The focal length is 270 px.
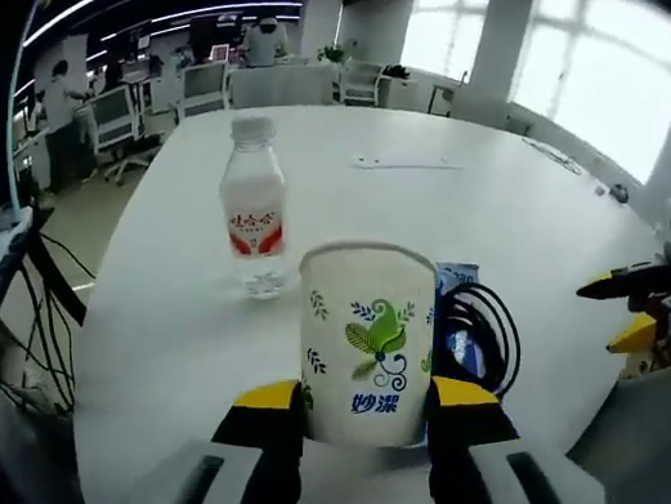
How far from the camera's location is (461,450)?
0.056 m

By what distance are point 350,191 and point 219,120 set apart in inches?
24.10

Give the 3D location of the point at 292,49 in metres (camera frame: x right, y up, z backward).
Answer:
(-0.938, 3.875, -4.130)

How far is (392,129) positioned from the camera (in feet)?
2.580

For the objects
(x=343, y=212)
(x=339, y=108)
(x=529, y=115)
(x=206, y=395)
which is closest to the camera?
(x=206, y=395)

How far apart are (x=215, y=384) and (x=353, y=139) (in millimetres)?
633

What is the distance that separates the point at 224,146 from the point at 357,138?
0.338m

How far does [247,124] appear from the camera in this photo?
166 mm

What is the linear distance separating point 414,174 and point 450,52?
3741mm

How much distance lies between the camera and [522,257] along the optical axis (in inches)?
14.25

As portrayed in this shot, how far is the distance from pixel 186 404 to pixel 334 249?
192 millimetres

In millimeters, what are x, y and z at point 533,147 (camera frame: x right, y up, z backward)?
(1115, 625, -1172)

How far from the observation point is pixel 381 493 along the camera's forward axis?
0.453 ft

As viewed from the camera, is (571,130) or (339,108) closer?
(339,108)

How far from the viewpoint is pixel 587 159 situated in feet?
4.992

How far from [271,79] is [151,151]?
7.799ft

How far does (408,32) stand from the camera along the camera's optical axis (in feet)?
11.031

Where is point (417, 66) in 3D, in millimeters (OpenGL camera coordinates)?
(1208, 2981, -3451)

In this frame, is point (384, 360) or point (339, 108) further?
point (339, 108)

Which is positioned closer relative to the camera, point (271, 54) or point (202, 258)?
point (202, 258)

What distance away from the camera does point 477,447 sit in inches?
2.15

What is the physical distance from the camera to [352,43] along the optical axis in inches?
181.33

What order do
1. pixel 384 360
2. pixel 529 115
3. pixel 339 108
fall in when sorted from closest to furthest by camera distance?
pixel 384 360 < pixel 339 108 < pixel 529 115
